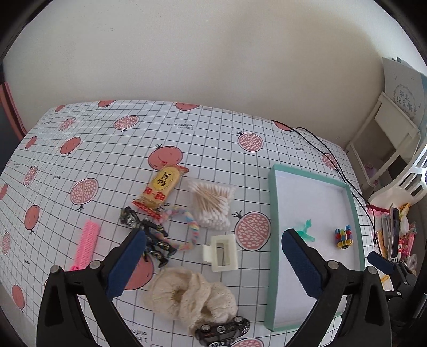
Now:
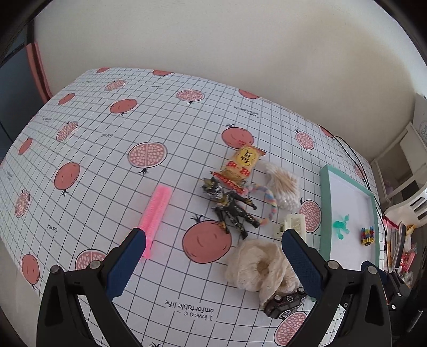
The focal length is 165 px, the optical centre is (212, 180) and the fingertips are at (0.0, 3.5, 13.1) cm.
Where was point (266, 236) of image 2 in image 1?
[191, 262]
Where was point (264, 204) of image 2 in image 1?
[188, 227]
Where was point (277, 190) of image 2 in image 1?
[199, 210]
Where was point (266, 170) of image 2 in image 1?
[188, 189]
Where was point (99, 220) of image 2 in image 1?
[54, 253]
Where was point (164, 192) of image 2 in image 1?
[90, 226]
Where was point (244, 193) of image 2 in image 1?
[162, 219]
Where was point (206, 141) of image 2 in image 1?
[133, 168]
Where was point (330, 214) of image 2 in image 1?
[277, 225]
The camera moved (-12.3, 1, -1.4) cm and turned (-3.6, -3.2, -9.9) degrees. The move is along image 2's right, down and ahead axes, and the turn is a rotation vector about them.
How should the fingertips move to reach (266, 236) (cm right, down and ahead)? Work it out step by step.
Match in image 1: (191, 262)
Lens distortion: too large to triangulate
Estimated depth ≈ 24.0 cm
Right of the camera ≈ 8.5 cm
Down from the camera ≈ 8.9 cm
From the fingertips = (right, down, depth) - fingertips = (8.5, 8.9, 24.0) - (0.0, 3.5, 13.1) = (8.5, 5.4, 10.9) cm
Would the fingertips close on that exact spot? no
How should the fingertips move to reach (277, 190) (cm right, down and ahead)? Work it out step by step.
Match in image 1: (199, 210)
Lens distortion: small
With the camera's turn undone = (199, 210) rotated by (3.6, 3.2, 9.9) degrees = (204, 198)
Shift in x = 204 - 277 = -73 px
Pixels from centre = 204 - 212 = -8 px
Depth = (focal length * move right - pixels from centre * move ahead) / shift = (165 * (-12.3) - (-8) * (-1.4)) / (-73) = (-2029.5 - 11.2) / (-73) = -2040.7 / (-73) = 28.0 cm
Right of the camera ≈ 11.7 cm
Down from the camera ≈ 1.9 cm
From the fingertips = (right, down, depth) - fingertips = (11.7, 1.9, 28.0) - (0.0, 3.5, 13.1) = (11.7, -1.6, 14.9) cm
Would the fingertips close on that exact spot? no
